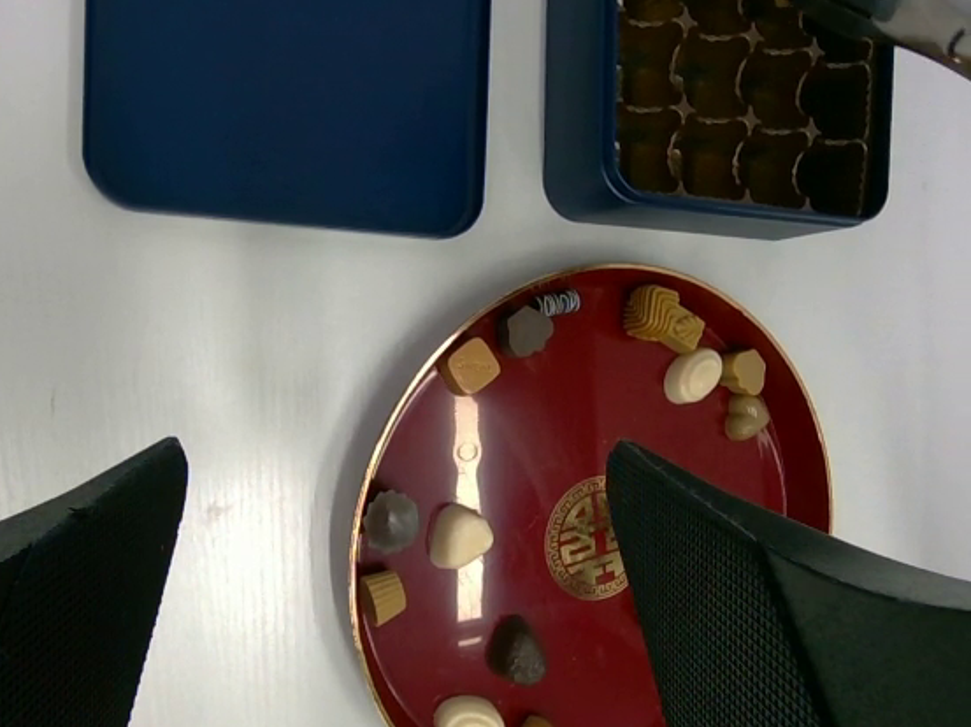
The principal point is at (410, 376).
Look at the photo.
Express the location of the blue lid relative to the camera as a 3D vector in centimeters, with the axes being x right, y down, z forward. -6.3, -13.6, 32.4
